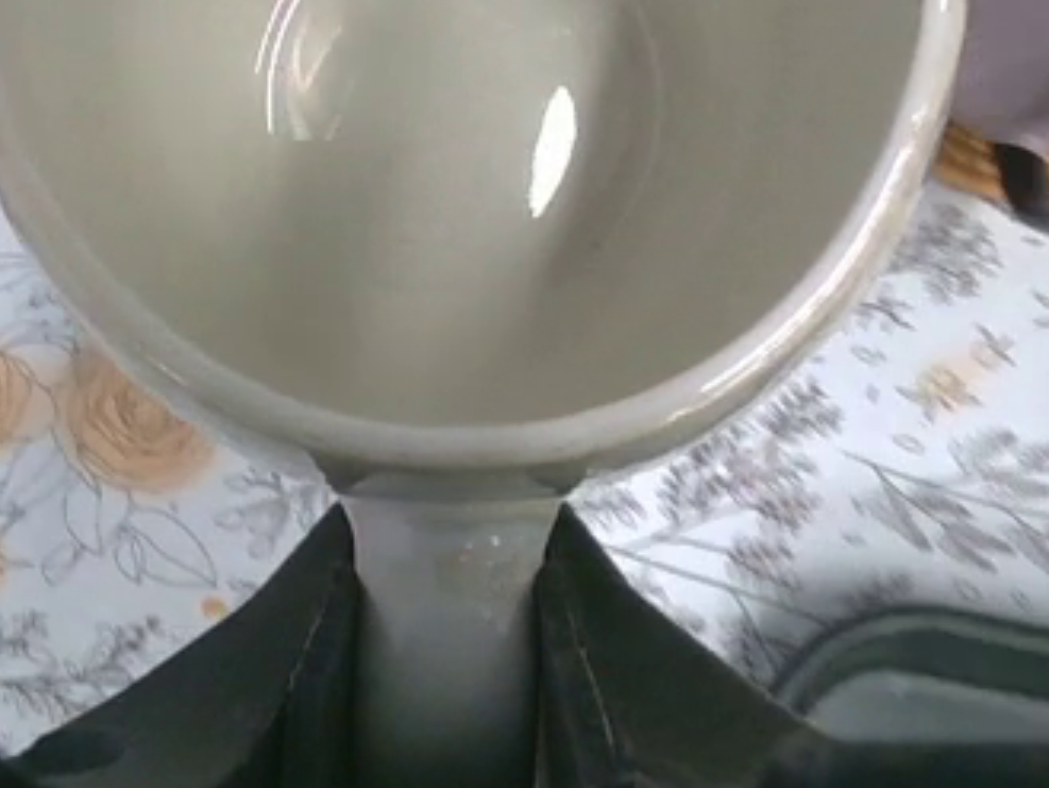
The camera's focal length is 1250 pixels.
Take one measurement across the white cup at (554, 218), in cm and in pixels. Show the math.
Physical size: about 6.9 cm
Edge pixels: (14, 218), (903, 218)
Apparent size = 903 - 14 = 889 px
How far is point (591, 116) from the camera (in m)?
0.14
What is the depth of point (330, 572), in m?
0.11
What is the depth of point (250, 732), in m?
0.08
